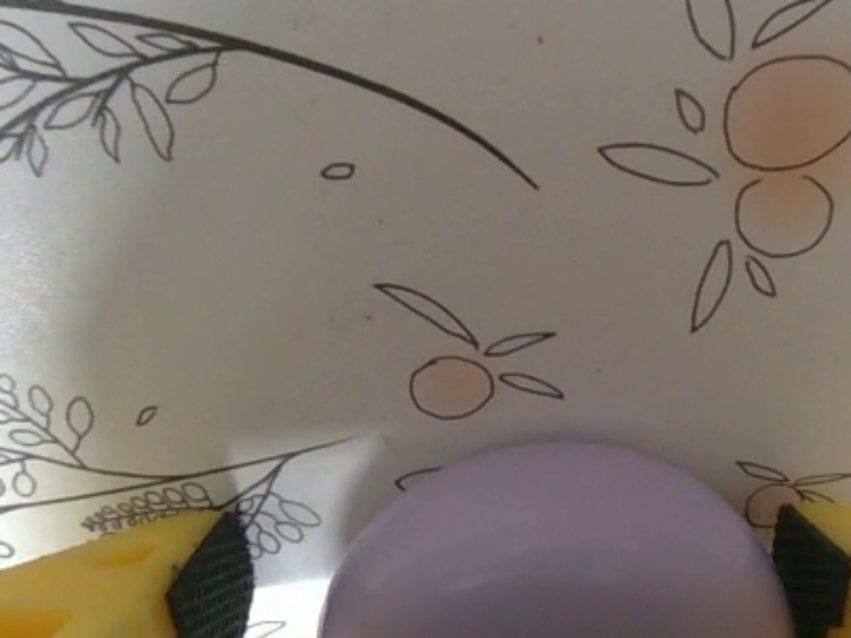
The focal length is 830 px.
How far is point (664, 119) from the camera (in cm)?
7.4
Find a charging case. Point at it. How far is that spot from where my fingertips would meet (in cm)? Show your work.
Where the fingertips would meet: at (512, 546), depth ≈ 9.3 cm
Charging case: at (556, 613), depth ≈ 7.6 cm
Forward = object depth - fingertip depth = 7.6 - 9.3 = -1.7 cm
Right of the fingertips ≈ 0.4 cm
Down from the fingertips ≈ 0.0 cm
Total distance = √(forward² + right² + down²) = √((-1.7)² + 0.4² + 0.0²) = 1.7 cm
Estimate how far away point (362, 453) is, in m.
0.088
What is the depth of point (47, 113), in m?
0.071
